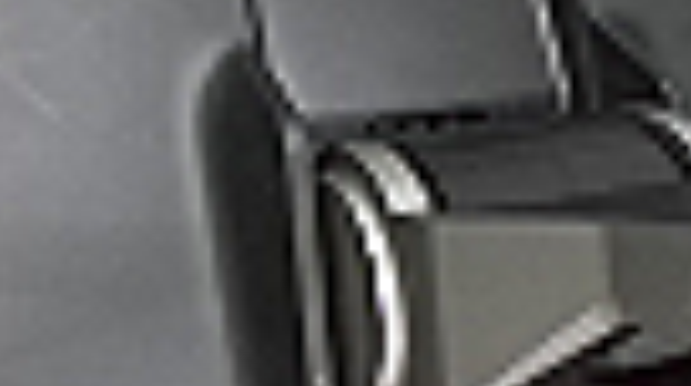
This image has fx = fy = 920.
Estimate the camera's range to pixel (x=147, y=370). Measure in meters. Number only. 0.39
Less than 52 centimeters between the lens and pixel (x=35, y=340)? yep
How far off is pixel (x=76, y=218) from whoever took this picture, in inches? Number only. 15
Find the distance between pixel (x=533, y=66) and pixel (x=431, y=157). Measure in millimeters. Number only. 171
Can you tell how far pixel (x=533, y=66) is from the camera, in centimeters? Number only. 52
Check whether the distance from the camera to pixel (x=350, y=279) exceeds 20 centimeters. yep
